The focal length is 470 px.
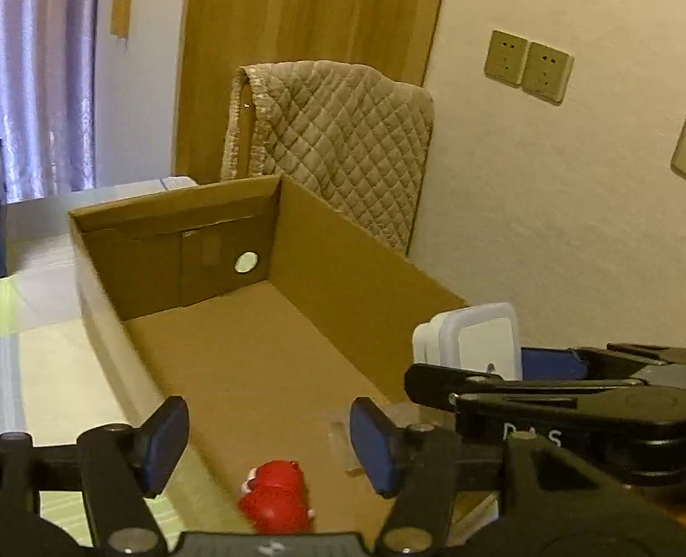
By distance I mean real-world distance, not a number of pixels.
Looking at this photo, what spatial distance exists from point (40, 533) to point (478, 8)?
93.0cm

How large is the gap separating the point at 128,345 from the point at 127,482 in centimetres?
17.2

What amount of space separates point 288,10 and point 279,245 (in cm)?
41.5

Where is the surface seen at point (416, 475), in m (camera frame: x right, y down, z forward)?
(0.014, 0.036, 0.080)

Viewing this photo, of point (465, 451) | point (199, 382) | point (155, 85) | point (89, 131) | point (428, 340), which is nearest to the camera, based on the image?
point (465, 451)

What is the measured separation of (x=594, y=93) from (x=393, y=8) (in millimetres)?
381

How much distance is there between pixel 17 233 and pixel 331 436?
0.453m

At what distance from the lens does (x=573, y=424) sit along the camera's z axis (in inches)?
4.72

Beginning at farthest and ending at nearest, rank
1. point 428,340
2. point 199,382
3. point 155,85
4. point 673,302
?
1. point 155,85
2. point 673,302
3. point 199,382
4. point 428,340

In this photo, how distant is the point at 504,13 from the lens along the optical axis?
0.708 metres

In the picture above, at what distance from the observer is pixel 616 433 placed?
11.3 cm

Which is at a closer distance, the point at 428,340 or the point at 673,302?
the point at 428,340

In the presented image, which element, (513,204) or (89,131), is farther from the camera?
(89,131)

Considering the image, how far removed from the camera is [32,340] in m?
0.361

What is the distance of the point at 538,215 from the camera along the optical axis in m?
0.764

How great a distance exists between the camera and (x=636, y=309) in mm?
643

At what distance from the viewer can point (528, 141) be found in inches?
29.42

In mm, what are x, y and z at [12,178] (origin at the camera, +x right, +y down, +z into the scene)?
(-1015, -328, 1175)

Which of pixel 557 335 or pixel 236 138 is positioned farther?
pixel 557 335

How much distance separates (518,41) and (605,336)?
516 mm

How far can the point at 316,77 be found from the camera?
0.698 meters

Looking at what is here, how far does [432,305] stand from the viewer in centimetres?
34.7

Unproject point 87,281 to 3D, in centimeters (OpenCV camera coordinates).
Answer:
(-17.8, 0.1, 29.4)
